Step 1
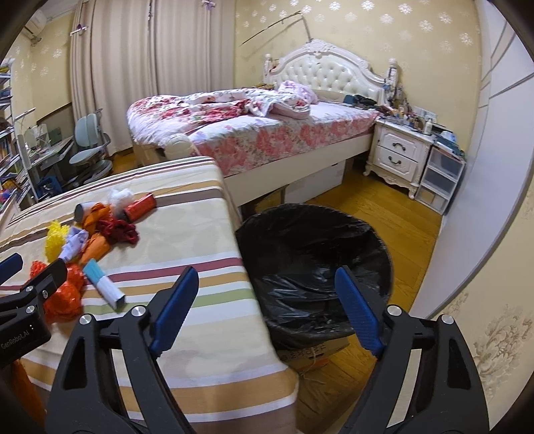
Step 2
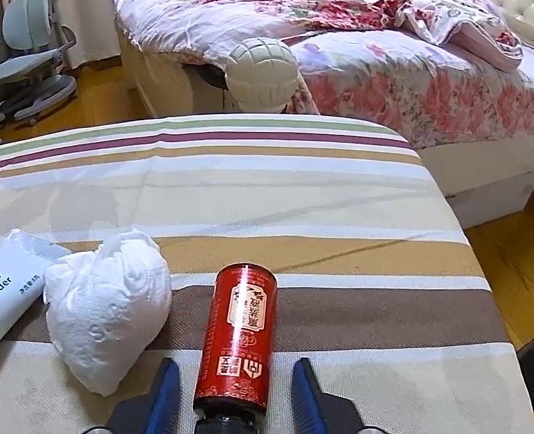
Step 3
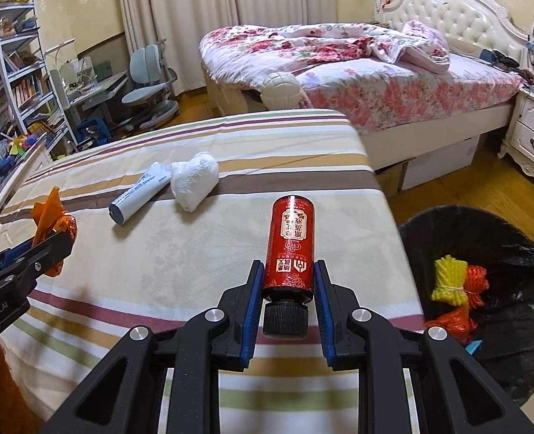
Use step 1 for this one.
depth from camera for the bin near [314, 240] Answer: 17.0 inches
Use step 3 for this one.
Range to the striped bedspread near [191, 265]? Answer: 7.2 inches
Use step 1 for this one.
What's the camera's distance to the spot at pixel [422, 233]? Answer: 44.7 inches
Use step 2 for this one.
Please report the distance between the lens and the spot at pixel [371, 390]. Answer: 4.6 inches
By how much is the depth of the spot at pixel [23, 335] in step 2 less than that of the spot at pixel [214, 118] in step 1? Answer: 25.7 inches
